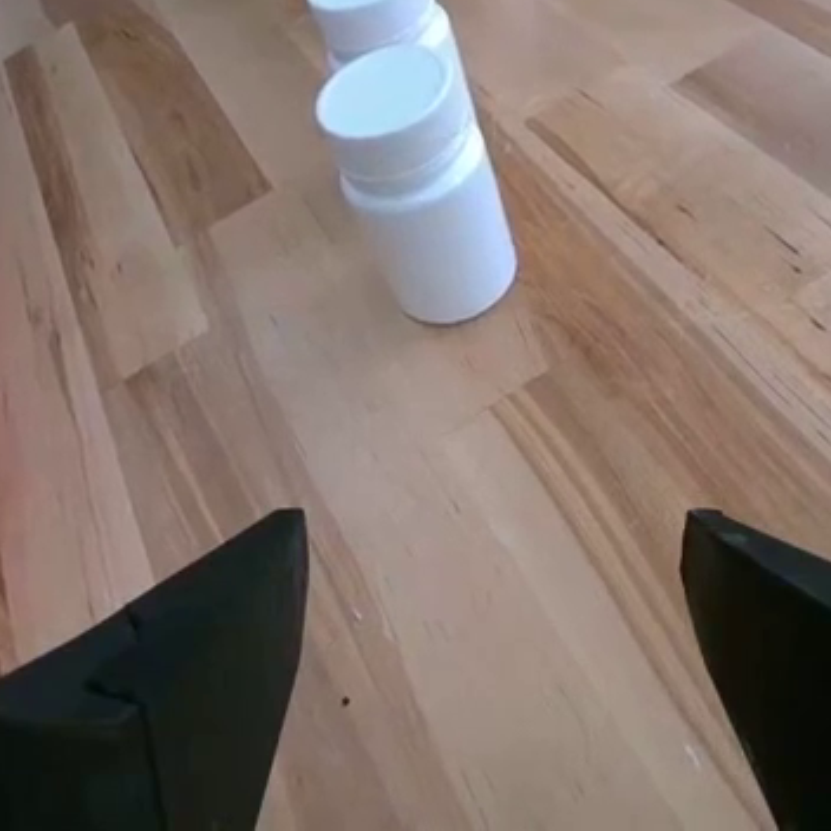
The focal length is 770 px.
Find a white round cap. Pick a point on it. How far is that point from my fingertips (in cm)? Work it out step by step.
Where the fingertips would meet: at (504, 539), depth ≈ 10.9 cm
White round cap: at (390, 102), depth ≈ 17.8 cm
Forward = object depth - fingertip depth = 17.8 - 10.9 = 6.9 cm
Right of the fingertips ≈ -2.0 cm
Down from the fingertips ≈ -9.0 cm
Distance = √(forward² + right² + down²) = √(6.9² + (-2.0)² + (-9.0)²) = 11.5 cm
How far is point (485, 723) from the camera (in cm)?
16.4
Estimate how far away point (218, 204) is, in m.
0.291
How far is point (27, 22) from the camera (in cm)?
43.2
